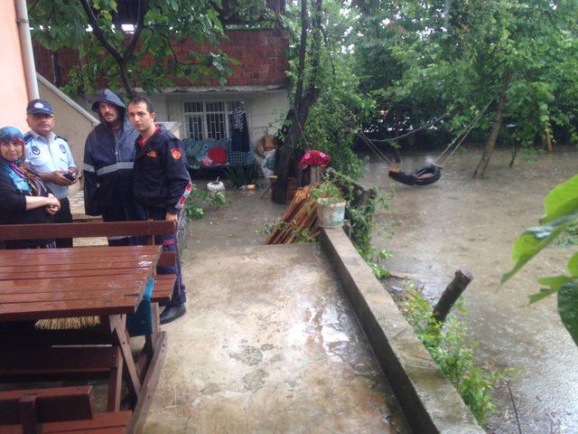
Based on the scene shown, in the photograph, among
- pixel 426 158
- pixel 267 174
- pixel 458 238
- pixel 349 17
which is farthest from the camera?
pixel 426 158

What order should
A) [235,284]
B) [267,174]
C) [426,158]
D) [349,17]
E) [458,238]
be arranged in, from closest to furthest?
[235,284] < [458,238] < [349,17] < [267,174] < [426,158]

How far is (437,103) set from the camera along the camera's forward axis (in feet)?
54.7

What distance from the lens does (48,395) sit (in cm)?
149

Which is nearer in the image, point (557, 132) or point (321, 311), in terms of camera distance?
point (321, 311)

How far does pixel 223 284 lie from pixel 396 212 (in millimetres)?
6109

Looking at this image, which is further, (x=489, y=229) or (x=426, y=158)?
(x=426, y=158)

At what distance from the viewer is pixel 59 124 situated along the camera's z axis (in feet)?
24.1

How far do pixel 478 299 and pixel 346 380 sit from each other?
349 centimetres

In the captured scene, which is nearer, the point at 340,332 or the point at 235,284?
the point at 340,332

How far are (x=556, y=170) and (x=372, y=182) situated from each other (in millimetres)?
5018

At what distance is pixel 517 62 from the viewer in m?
10.7

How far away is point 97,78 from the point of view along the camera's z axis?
895cm

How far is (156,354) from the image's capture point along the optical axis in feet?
9.64

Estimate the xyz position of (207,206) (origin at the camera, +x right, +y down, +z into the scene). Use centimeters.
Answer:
(-172, -22, 1048)

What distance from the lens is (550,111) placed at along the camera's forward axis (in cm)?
1303

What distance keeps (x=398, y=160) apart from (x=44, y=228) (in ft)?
44.1

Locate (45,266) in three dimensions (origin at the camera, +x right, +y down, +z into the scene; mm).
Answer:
(-1192, 241, 2434)

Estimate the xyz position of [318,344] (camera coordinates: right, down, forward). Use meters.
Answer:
(0.19, 0.82, 3.22)

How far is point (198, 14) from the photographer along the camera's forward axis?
6070 mm

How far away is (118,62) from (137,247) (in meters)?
4.08

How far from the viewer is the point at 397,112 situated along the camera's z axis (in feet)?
53.2

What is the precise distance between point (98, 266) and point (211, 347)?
1092mm
